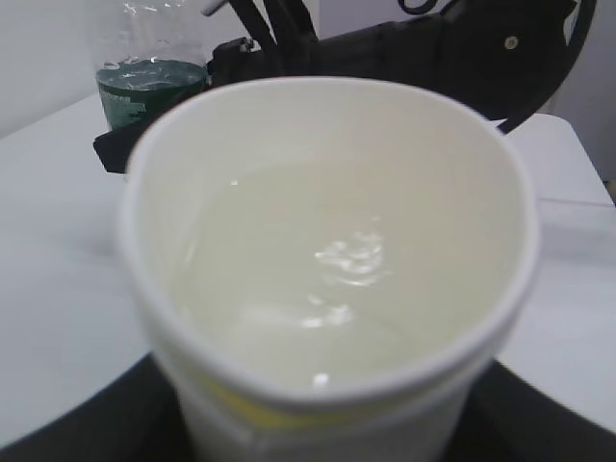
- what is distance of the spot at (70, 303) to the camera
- 27.8 cm
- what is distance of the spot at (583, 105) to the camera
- 124.3 cm
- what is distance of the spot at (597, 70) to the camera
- 119.0 cm
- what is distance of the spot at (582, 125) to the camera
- 127.3 cm
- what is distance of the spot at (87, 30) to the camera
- 59.1 cm
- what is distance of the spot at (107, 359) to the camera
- 24.3 cm
